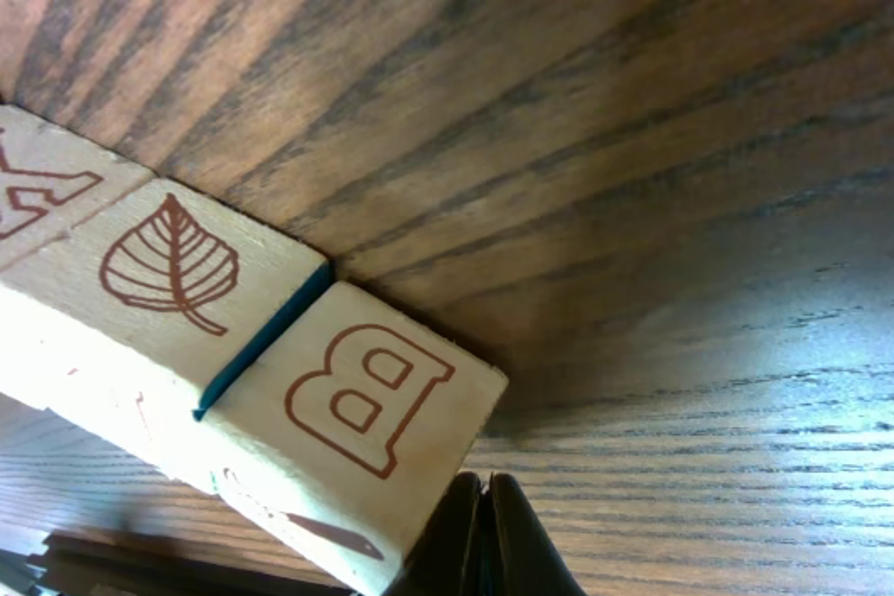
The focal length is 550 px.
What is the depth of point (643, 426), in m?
0.086
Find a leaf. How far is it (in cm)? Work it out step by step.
Pixel: (169, 269)
Edge pixels: (149, 310), (216, 236)
Apparent size = √((216 - 149)² + (310 - 236)²) = 100 px
Real size ≈ 1.5 cm
Depth = focal length × real size / apparent size = 550 × 1.5 / 100 = 8.2 cm
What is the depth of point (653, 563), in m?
0.112
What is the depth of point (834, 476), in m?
0.078
